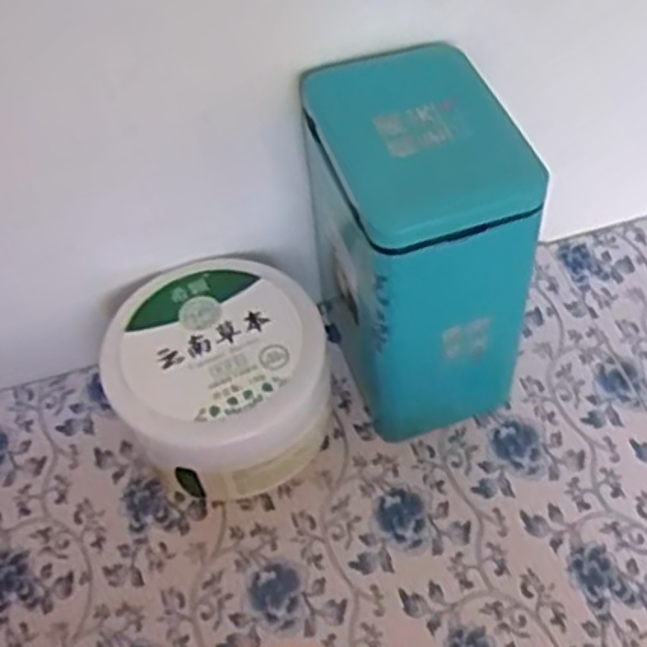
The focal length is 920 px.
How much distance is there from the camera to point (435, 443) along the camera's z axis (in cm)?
40.4

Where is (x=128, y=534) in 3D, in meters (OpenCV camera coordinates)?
(-0.082, 0.088, 0.388)

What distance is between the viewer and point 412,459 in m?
0.399

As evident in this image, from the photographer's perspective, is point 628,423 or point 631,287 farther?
point 631,287

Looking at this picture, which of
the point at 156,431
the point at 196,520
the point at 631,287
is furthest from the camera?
the point at 631,287

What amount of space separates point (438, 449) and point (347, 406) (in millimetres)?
46

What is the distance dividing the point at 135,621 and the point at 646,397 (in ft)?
0.787

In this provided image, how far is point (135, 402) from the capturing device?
0.361 meters

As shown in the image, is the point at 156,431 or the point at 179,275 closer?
the point at 156,431

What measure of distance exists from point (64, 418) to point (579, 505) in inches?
9.06

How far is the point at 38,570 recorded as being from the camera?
14.98 inches

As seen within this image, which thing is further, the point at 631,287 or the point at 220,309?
the point at 631,287

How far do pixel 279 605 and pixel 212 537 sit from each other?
4.1cm

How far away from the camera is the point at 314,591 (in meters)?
0.369

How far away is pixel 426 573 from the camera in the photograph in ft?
1.212

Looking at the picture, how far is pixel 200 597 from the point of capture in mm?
369

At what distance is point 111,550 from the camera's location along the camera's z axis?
38.4 cm

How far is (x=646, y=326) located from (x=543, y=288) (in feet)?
0.170

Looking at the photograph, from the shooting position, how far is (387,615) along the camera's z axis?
36.1cm

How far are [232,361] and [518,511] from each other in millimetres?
135

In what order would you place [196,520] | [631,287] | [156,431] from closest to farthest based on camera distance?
[156,431] < [196,520] < [631,287]

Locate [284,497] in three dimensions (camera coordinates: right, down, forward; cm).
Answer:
(-1.7, 7.4, 39.3)

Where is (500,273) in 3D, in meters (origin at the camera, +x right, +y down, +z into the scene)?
(0.064, -0.018, 0.331)
